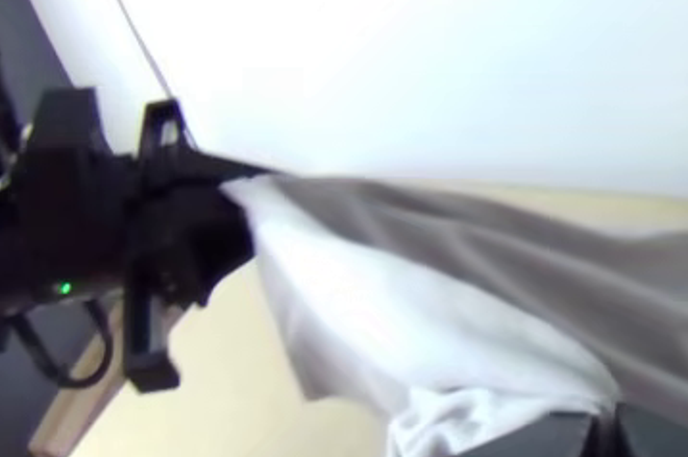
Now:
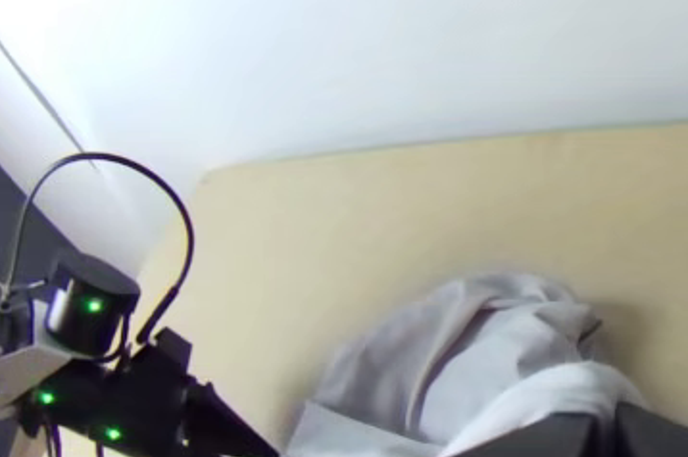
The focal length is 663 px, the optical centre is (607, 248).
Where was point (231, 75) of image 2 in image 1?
[364, 83]
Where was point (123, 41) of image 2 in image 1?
[256, 26]
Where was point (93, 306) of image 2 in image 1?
moved
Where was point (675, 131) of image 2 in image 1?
out of view
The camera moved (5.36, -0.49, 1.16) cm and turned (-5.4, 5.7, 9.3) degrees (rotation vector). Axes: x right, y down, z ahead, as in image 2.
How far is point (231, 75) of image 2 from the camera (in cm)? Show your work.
In image 1: (364, 83)
Lens distortion: too large to triangulate
Estimated depth ≈ 70.5 cm
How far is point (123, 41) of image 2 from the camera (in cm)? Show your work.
In image 1: (256, 26)
Lens distortion: too large to triangulate
Estimated depth ≈ 69.4 cm
